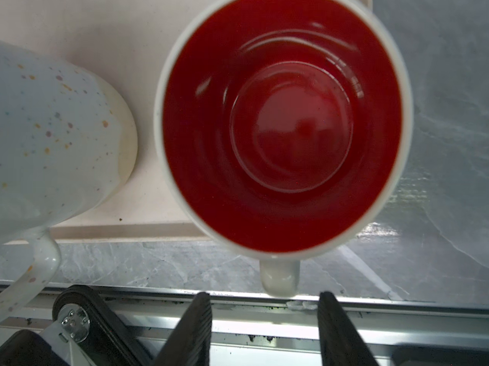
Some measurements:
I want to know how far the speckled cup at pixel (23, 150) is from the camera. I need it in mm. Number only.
97
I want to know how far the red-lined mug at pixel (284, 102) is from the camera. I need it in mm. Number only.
152
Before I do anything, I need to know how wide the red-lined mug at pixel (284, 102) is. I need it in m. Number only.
0.084
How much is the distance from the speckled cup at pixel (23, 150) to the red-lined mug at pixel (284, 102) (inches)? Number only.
4.7
